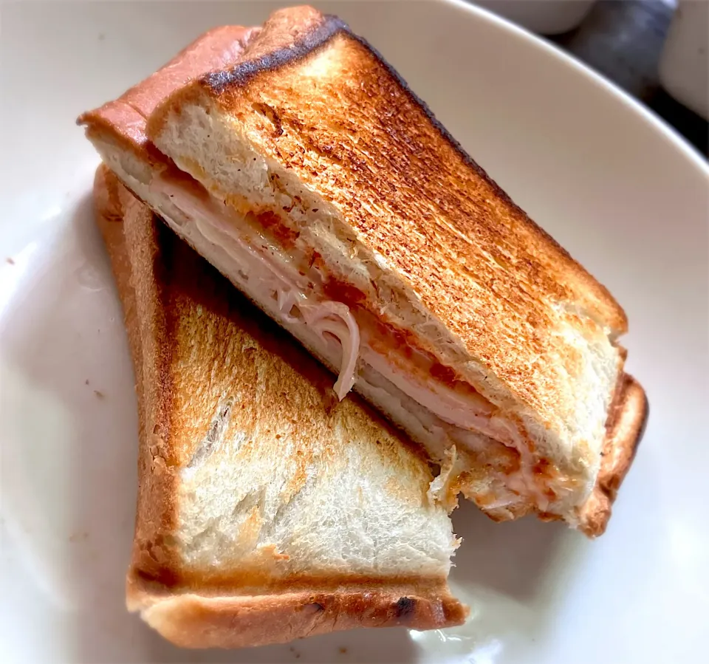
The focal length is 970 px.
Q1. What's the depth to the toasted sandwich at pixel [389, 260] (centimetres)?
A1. Depth: 19.5 centimetres.

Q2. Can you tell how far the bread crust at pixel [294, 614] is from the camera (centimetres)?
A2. The bread crust at pixel [294, 614] sits about 17.8 centimetres away.

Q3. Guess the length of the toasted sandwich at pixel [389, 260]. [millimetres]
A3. It's about 128 millimetres long.

